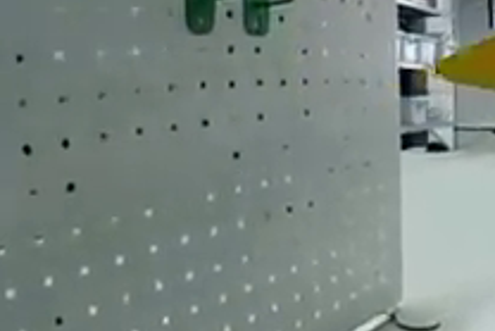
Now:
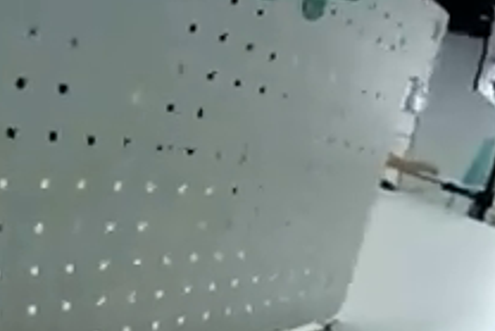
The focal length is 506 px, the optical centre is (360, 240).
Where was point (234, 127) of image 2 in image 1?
[226, 162]
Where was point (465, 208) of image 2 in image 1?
out of view
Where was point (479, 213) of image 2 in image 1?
out of view
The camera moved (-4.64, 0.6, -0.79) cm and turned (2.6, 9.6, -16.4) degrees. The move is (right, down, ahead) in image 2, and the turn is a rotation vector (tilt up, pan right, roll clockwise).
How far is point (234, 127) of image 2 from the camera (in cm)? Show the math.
In image 1: (226, 162)
Lens distortion: too large to triangulate
Depth by eye: about 34.2 cm
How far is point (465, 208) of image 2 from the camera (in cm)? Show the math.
In image 1: out of view, so can't triangulate
Depth by eye: about 246.9 cm
